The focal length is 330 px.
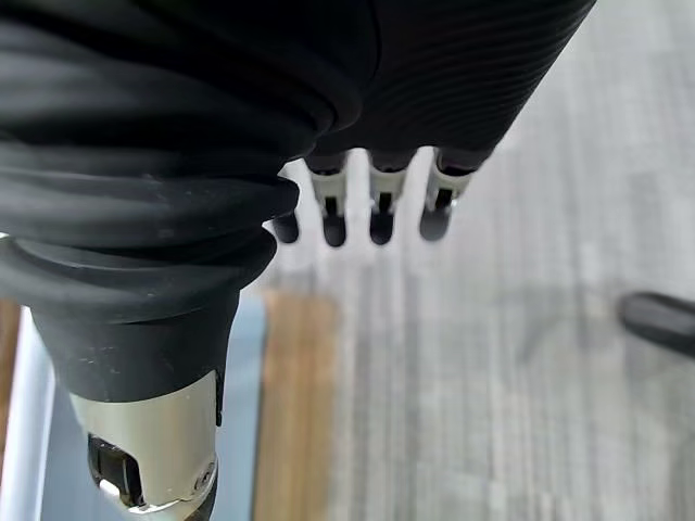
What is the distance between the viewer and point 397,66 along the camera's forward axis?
6.3 cm

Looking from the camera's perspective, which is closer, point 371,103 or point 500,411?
point 371,103

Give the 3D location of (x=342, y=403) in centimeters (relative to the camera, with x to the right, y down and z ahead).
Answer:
(0.7, 25.9, 65.9)

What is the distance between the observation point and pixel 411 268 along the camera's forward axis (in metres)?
0.617

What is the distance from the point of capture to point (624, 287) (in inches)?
18.37

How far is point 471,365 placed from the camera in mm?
546

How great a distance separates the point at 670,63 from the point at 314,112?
698 millimetres

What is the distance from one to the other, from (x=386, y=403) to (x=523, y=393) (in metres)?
0.231

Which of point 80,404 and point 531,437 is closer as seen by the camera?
point 80,404

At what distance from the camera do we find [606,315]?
0.472m

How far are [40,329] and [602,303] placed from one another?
1.985ft

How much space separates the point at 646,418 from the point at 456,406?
248mm

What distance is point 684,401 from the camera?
1.376ft

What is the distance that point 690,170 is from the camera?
1.463ft

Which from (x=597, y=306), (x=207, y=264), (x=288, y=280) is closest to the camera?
(x=207, y=264)

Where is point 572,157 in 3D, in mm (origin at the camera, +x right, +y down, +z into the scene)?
(368, -184, 516)

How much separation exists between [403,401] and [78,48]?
0.632 m

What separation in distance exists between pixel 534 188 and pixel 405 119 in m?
0.556

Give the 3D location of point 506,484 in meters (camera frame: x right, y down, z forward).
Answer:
(0.258, 0.324, 0.504)

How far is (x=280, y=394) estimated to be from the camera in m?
0.624

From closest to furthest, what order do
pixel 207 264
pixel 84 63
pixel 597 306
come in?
pixel 84 63 → pixel 207 264 → pixel 597 306

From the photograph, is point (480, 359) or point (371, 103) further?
point (480, 359)

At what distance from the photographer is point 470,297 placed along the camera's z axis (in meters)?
0.559
